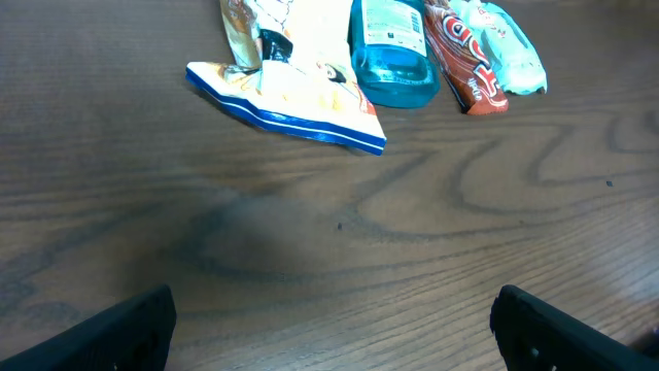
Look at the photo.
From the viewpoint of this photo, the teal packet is 34.2 centimeters away.
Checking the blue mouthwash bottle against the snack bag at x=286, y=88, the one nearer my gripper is the snack bag.
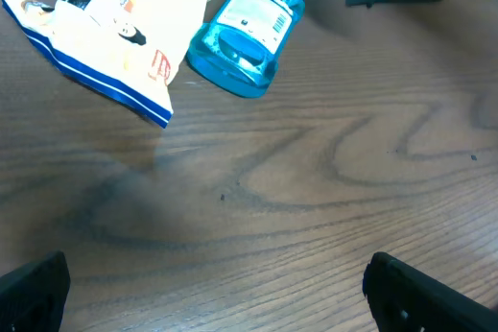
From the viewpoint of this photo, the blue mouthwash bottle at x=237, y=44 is 26.0 centimeters away.
